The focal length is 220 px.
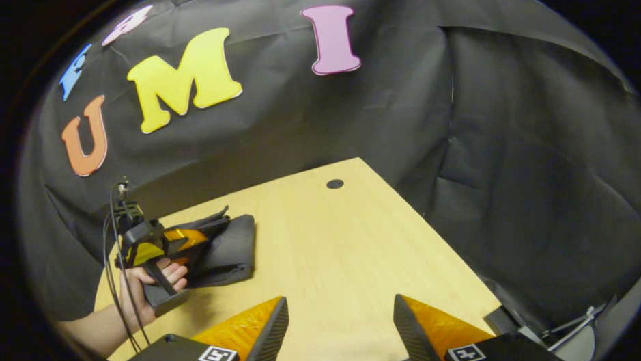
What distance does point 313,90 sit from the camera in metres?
0.674

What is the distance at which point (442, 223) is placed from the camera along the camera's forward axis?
1.021 metres

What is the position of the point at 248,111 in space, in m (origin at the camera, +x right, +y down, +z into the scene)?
(-0.234, -0.258, 0.660)

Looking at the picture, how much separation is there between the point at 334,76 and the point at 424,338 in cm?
76.0

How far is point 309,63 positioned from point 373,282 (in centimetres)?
71.0

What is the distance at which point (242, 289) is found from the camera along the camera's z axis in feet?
1.315

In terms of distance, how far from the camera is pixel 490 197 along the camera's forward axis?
71.5 centimetres

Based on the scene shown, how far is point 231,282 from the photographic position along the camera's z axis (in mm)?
421

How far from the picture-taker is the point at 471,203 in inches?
32.24

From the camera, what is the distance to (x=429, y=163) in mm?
895

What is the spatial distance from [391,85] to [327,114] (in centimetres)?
26.8

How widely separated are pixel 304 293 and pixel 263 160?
542 millimetres

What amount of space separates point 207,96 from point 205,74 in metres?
0.086

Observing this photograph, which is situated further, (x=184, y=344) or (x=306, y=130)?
(x=306, y=130)

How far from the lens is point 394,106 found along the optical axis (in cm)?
75.3

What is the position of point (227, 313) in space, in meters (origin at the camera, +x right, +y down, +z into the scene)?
(-0.204, 0.300, 0.346)

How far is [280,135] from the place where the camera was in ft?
2.398

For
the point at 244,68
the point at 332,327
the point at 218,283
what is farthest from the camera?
the point at 244,68

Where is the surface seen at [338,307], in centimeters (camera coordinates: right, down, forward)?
(2.7, 25.0, 32.4)

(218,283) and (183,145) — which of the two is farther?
(183,145)

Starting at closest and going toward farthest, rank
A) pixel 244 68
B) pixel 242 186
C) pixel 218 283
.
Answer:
pixel 218 283, pixel 244 68, pixel 242 186

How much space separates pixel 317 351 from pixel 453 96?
3.268 ft

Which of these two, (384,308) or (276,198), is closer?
(384,308)
